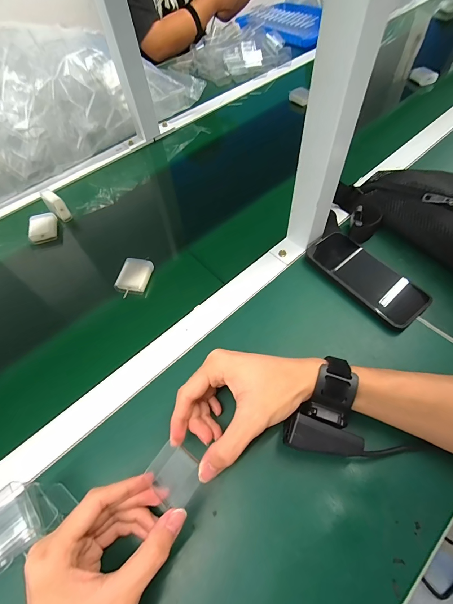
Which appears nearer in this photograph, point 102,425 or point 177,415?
point 177,415

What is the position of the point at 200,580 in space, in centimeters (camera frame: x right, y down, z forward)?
(-2.3, 24.2, 25.2)

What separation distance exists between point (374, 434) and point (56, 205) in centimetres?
57.4

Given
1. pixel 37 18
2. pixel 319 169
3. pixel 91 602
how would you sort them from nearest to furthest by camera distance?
pixel 91 602 < pixel 319 169 < pixel 37 18

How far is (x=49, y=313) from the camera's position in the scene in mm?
1734

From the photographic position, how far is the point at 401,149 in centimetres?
60.3

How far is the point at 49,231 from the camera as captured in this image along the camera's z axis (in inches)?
19.26

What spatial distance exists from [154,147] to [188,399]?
1.985ft

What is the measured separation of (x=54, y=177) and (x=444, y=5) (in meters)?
1.380

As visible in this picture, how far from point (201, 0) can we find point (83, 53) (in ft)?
2.589

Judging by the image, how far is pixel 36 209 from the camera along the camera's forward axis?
61.2cm

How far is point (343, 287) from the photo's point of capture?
0.392 meters

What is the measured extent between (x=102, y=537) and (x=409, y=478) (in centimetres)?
29.2

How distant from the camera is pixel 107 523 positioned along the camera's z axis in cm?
26.3

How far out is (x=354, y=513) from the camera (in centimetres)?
27.0

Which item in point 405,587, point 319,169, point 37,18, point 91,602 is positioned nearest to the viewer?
point 91,602

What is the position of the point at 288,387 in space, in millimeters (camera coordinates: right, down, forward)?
(56, 77, 262)

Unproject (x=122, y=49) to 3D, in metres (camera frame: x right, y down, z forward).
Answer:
(-0.182, -0.440, 0.506)

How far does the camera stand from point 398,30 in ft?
3.497

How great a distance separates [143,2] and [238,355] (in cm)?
117.6

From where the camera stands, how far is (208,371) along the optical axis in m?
0.276

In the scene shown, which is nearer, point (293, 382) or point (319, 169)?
point (293, 382)

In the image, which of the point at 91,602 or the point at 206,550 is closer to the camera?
the point at 91,602
